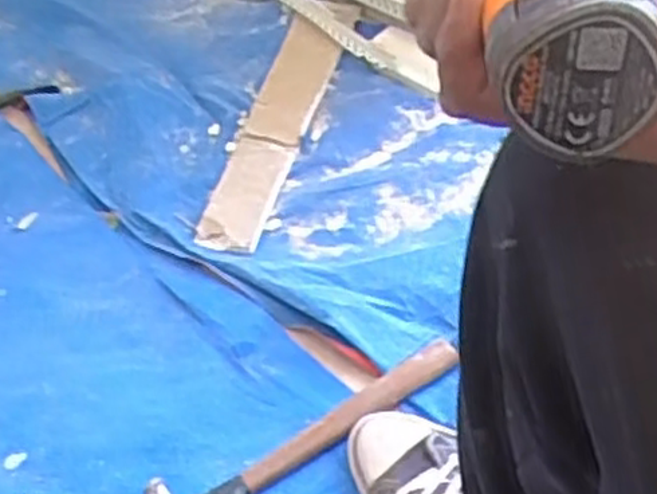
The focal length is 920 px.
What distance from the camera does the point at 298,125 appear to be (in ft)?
3.690

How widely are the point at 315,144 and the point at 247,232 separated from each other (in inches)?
6.00

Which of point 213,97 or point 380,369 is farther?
point 213,97

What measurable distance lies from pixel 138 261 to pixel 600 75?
78.1cm

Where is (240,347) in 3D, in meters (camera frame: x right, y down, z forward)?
(-0.088, 0.100, 0.912)

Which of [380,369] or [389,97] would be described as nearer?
[380,369]

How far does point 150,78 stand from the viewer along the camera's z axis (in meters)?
1.121

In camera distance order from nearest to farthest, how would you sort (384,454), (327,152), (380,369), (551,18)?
(551,18) < (384,454) < (380,369) < (327,152)

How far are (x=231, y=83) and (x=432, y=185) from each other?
0.995ft

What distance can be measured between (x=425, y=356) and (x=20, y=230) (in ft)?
1.587

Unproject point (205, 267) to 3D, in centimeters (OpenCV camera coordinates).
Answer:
(-13.1, 2.2, 96.9)

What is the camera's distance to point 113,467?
32.69 inches

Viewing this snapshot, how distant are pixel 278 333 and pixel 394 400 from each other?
13.8cm

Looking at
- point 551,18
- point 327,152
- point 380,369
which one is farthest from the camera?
point 327,152

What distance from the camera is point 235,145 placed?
108.3 cm

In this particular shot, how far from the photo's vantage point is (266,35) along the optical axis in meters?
1.211

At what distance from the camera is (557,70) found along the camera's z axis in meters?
0.262

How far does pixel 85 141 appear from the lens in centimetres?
108.7

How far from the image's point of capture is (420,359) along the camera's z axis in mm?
872

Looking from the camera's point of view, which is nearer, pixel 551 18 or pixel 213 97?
pixel 551 18

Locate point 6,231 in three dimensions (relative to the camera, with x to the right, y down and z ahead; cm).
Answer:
(-37.1, -1.8, 102.5)

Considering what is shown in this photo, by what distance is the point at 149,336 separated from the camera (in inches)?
36.45

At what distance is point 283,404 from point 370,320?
12.0 cm
